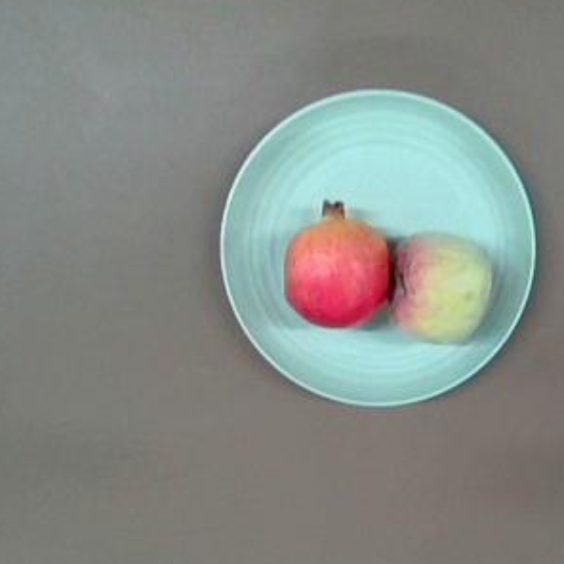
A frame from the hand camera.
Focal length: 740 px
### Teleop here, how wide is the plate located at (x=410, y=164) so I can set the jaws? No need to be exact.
The plate located at (x=410, y=164) is roughly 23 centimetres across.

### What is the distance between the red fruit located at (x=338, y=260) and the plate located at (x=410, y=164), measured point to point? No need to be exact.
The estimated distance from the plate located at (x=410, y=164) to the red fruit located at (x=338, y=260) is 10 centimetres.

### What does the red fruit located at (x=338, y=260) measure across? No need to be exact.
The red fruit located at (x=338, y=260) is roughly 7 centimetres across.

